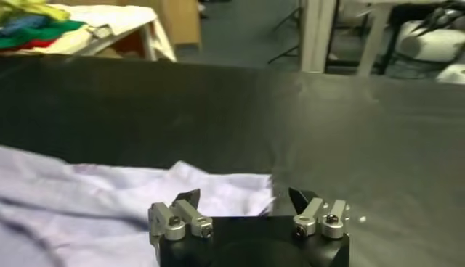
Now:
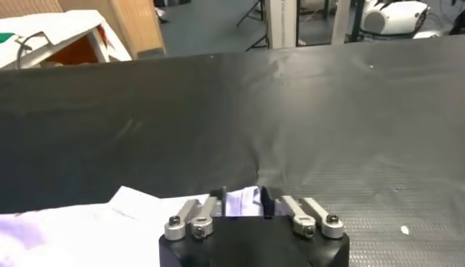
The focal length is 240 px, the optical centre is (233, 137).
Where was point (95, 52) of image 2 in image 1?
[143, 44]
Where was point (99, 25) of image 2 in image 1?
[152, 22]
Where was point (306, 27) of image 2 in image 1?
[340, 42]
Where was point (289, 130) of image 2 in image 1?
[301, 141]
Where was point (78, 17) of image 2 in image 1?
[136, 13]
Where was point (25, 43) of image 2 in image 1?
[95, 32]
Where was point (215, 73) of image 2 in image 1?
[250, 86]
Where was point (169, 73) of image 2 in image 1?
[213, 80]
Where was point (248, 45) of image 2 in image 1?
[280, 52]
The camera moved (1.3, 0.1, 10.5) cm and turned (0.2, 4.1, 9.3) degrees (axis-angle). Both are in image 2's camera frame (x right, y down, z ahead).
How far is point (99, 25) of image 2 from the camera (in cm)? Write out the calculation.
In image 1: (152, 22)
Lens distortion: small
Without the rotation = (152, 22) rotated by (-0.2, -4.1, -9.3) degrees = (114, 36)
Parallax in x = 114 - 99 = 15 px
Pixels from centre = 114 - 233 = -119 px
Depth = (focal length × move right - pixels from centre × move ahead) / parallax = (240 × 1.3 - (-119) × 10.5) / 15 = (312 - (-1249.5)) / 15 = 1561.5 / 15 = 104.1 cm
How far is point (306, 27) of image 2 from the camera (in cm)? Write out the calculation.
In image 1: (340, 42)
Lens distortion: small
Without the rotation = (340, 42) rotated by (-0.2, -4.1, -9.3) degrees = (304, 31)
Parallax in y = 31 - 27 = 4 px, too small to triangulate
Depth ≈ 269.1 cm
